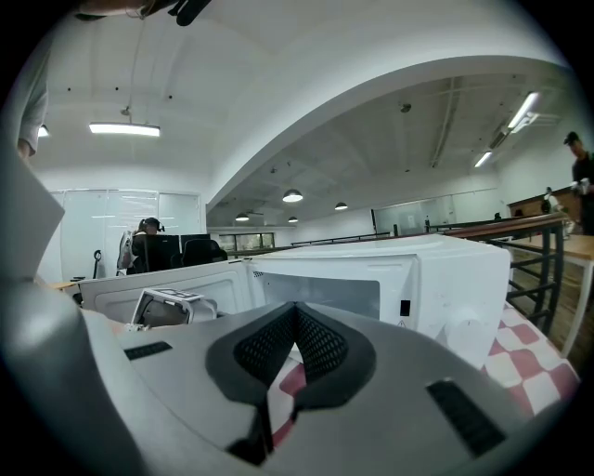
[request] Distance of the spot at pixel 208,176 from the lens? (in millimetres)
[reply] 2978
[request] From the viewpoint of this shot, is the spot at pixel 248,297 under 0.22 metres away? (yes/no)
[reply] no
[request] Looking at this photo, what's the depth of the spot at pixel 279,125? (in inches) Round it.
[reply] 50
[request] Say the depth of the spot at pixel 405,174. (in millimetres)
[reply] 4330
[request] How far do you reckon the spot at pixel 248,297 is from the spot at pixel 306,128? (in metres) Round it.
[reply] 1.53
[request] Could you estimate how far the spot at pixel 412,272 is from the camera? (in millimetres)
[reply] 131
